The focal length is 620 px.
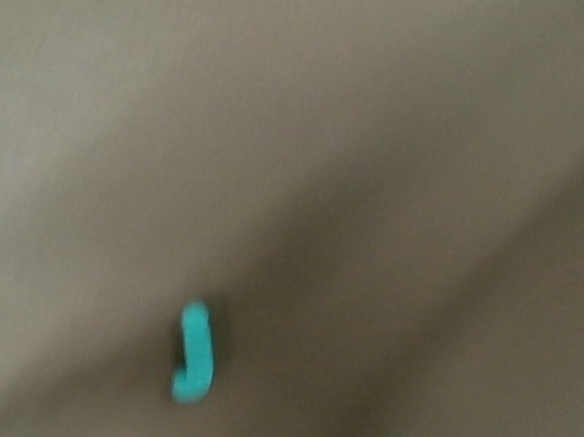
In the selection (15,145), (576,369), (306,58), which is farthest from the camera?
(576,369)

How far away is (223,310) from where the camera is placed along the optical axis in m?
0.229

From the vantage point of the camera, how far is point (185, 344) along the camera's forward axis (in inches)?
8.86

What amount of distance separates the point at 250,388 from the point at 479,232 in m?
0.109

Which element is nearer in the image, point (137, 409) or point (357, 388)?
point (137, 409)

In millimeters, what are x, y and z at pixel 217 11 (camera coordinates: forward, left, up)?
(219, 27, 74)

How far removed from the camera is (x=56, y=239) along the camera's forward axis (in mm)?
211

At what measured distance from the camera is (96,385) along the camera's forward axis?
0.219m

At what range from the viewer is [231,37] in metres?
0.221

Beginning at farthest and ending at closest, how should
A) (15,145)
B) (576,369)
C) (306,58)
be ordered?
(576,369) → (306,58) → (15,145)

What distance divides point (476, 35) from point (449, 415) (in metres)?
0.151

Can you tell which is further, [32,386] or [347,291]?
[347,291]

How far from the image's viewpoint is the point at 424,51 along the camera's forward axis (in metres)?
0.240

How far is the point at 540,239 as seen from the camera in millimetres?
260

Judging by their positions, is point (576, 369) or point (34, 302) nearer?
point (34, 302)

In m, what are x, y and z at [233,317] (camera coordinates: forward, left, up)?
(0.230, 0.022, -0.037)

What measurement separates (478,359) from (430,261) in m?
0.047

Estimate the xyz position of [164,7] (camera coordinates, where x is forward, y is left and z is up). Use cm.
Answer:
(21.5, 4.5, 7.4)

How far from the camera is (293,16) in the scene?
0.743 ft

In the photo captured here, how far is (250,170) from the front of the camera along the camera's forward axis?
0.745ft

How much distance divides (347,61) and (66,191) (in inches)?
4.46

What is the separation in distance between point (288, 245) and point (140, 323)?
62 millimetres

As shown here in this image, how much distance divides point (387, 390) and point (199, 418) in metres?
0.075
